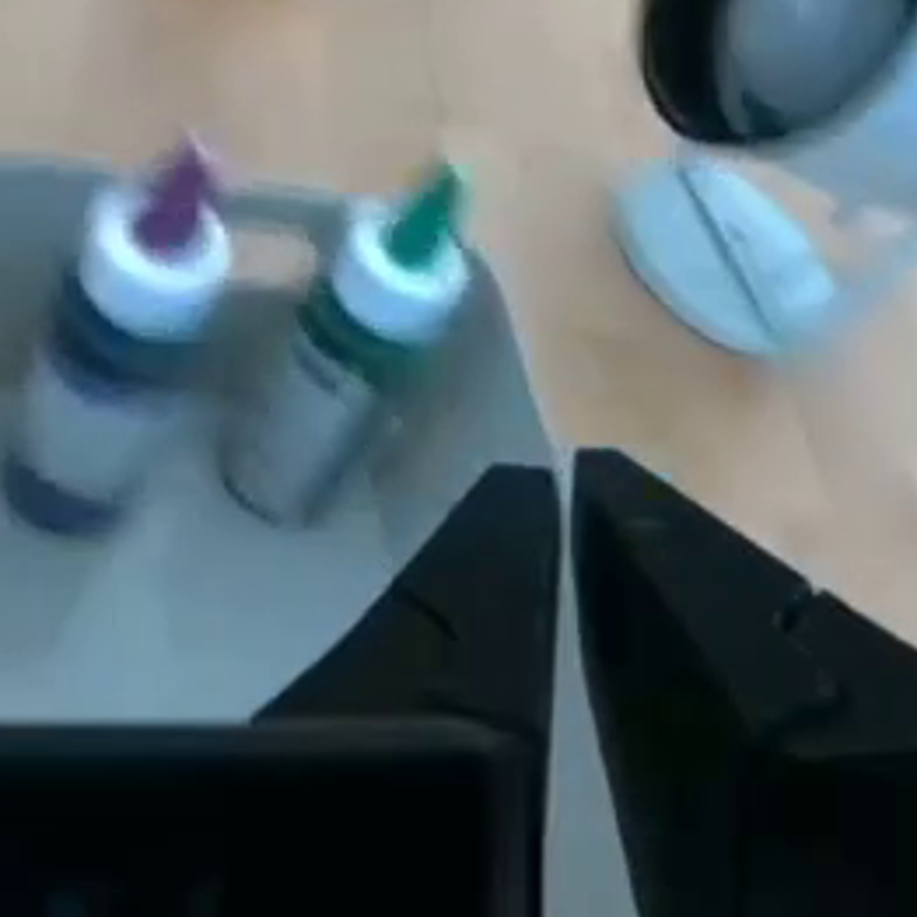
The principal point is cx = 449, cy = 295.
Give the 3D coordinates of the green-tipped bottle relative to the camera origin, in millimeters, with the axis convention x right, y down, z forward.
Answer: (-18, 5, 253)
